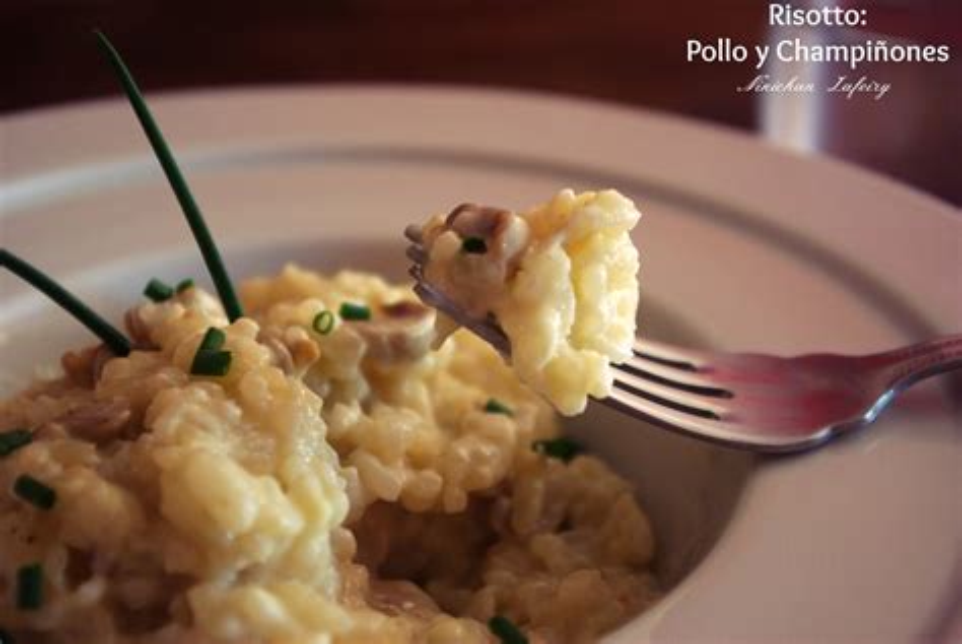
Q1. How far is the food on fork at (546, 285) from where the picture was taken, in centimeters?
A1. That's 33.0 centimeters.

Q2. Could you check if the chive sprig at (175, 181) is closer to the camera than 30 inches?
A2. Yes

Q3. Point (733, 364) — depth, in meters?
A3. I'd say 0.374 meters.

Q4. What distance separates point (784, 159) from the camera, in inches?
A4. Estimated at 18.1 inches.

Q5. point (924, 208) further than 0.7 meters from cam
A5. No

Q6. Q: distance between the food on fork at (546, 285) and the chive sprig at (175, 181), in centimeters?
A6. Around 7.6 centimeters.

